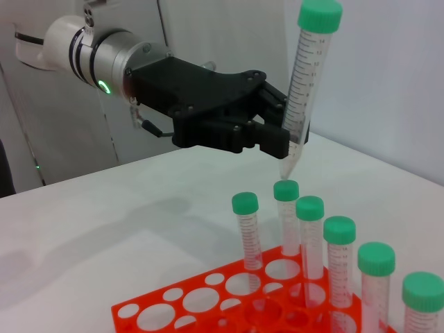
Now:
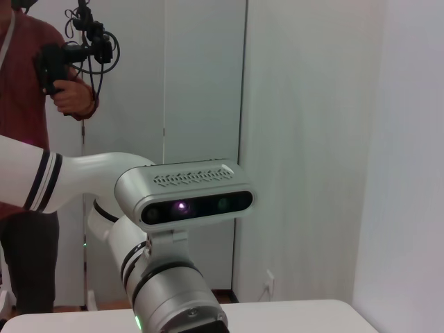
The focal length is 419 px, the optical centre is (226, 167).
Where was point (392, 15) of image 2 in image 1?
out of view
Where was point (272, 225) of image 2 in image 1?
hidden
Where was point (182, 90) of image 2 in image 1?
out of view
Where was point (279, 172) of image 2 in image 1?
[208, 39]
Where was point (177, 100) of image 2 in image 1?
out of view
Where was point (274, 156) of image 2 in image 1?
[199, 24]
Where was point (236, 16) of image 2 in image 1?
out of view
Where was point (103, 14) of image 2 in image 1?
out of view
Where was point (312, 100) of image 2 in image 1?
out of view
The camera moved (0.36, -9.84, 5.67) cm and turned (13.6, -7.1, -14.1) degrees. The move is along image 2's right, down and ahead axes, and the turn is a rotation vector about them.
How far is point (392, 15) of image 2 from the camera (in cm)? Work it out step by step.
Match in image 1: out of view, so can't triangulate
Depth ≈ 68.0 cm
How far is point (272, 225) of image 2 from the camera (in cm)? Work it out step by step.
Match in image 1: hidden, so can't triangulate
Depth ≈ 168.5 cm
